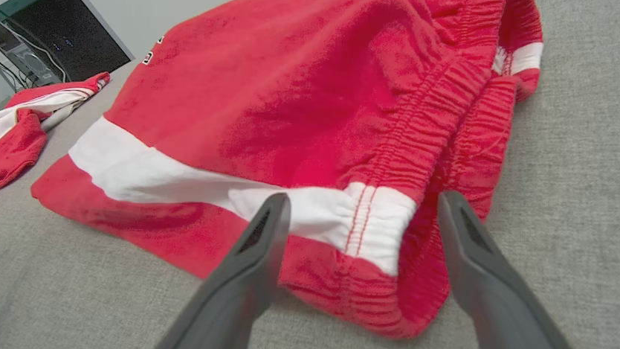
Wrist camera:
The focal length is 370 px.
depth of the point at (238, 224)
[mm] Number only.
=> 171
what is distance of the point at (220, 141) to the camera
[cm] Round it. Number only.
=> 16
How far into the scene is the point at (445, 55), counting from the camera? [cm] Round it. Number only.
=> 12
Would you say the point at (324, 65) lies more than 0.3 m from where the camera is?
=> no
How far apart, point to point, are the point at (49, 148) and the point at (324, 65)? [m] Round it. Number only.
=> 0.39
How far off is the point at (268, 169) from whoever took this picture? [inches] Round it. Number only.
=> 6
